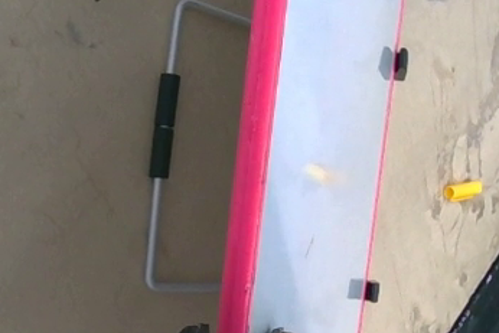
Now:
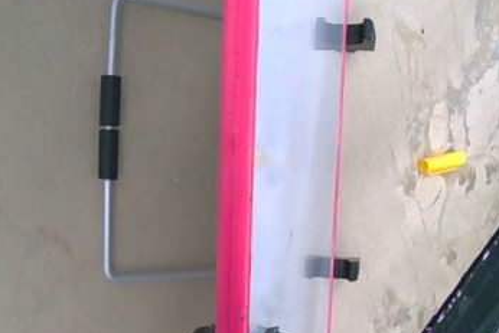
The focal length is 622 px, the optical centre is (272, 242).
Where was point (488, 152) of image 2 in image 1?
[494, 183]
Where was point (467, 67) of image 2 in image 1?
[483, 105]
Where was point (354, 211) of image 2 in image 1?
[393, 230]
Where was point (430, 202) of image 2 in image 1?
[450, 227]
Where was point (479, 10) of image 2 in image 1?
[494, 56]
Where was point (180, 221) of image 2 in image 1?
hidden
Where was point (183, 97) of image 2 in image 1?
hidden
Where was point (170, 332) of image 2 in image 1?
out of view
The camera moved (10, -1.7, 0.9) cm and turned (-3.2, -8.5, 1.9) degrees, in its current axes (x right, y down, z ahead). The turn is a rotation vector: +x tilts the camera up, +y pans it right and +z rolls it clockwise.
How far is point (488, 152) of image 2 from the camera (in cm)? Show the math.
Same point in image 1: (494, 183)
Lens distortion: small
With the camera's turn undone = (494, 183) rotated by (3.2, 8.5, -1.9) degrees = (604, 133)
Parallax in x = 604 - 488 = 116 px
Pixels from centre = 604 - 272 = 332 px
Depth = (focal length * move right - pixels from centre * move ahead) / parallax = (622 * 10 - 332 * 0.9) / 116 = (6220 - 298.8) / 116 = 5921.2 / 116 = 51.0 cm
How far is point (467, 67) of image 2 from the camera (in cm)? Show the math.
Same point in image 1: (483, 105)
Lens distortion: small
With the camera's turn undone = (483, 105) rotated by (3.2, 8.5, -1.9) degrees = (591, 49)
Parallax in x = 591 - 467 = 124 px
Pixels from centre = 591 - 272 = 319 px
Depth = (focal length * move right - pixels from centre * move ahead) / parallax = (622 * 10 - 319 * 0.9) / 124 = (6220 - 287.1) / 124 = 5932.9 / 124 = 47.8 cm
